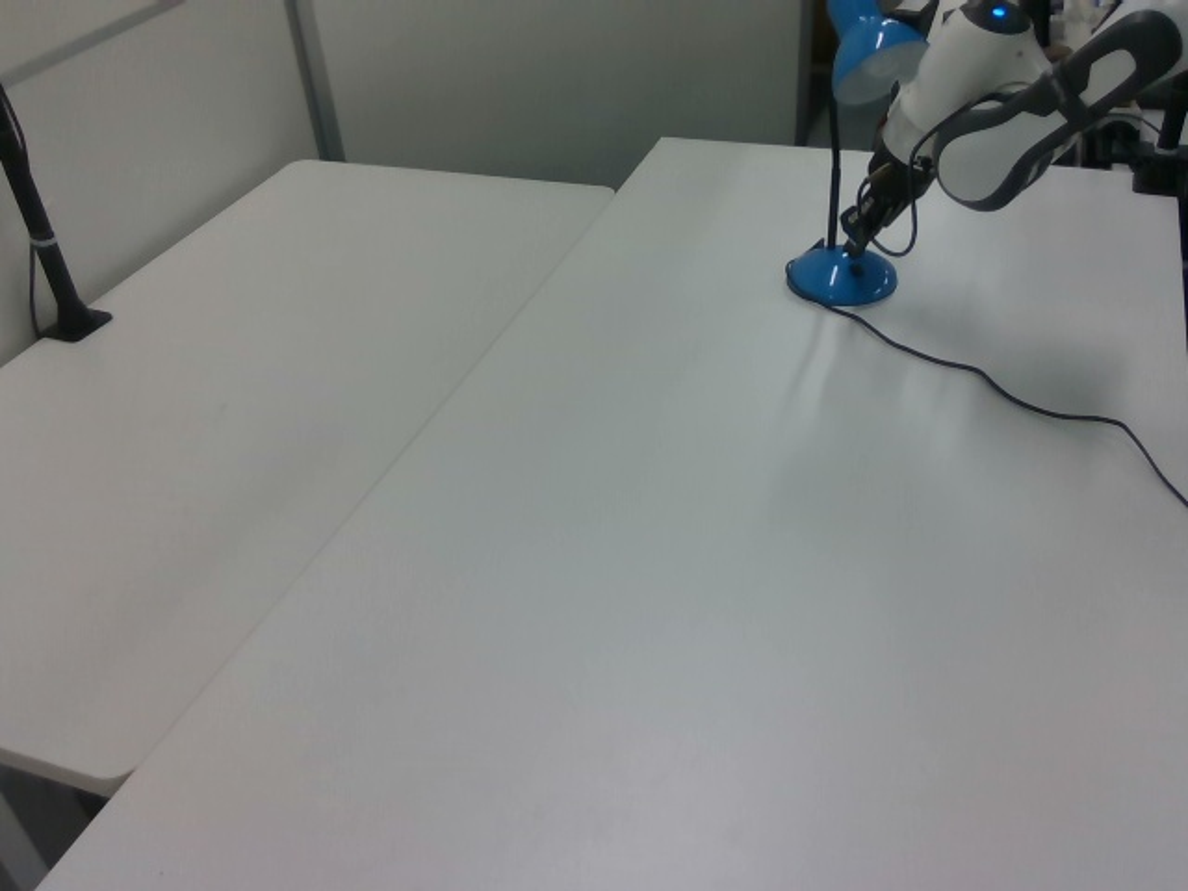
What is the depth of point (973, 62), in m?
1.133
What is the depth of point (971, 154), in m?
1.093
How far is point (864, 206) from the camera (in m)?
1.322
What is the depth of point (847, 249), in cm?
141.4
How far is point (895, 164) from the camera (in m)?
1.282
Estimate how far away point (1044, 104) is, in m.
1.035
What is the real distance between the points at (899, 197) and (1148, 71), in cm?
34.9
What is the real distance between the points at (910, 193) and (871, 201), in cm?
4.7
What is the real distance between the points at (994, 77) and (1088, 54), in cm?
15.3
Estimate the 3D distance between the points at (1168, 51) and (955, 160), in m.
0.207
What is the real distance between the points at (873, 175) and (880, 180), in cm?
1.3
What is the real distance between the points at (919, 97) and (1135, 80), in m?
0.255
